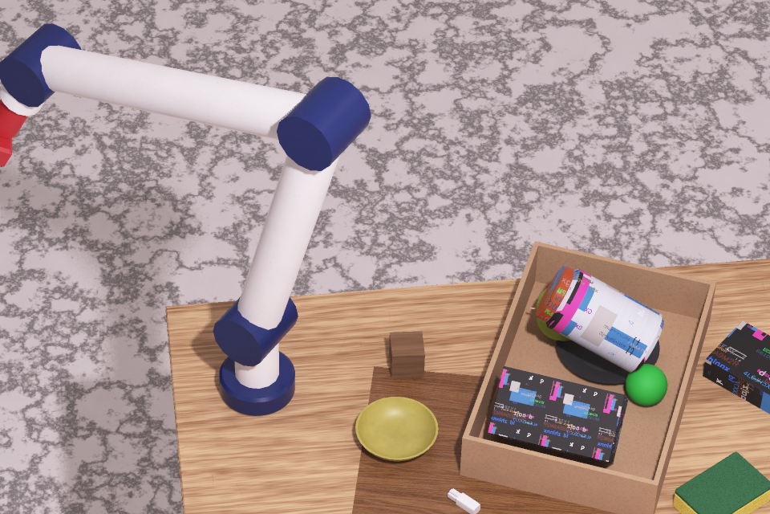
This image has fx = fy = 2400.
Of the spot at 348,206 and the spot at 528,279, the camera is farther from the spot at 348,206.
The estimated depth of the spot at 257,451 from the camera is 3.20 metres.
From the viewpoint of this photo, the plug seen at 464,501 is 3.13 metres away.
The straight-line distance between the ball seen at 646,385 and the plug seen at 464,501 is 0.30 metres.
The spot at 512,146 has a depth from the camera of 4.94 metres.
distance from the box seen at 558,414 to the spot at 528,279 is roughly 0.27 metres
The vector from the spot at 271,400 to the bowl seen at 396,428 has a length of 0.17 metres.
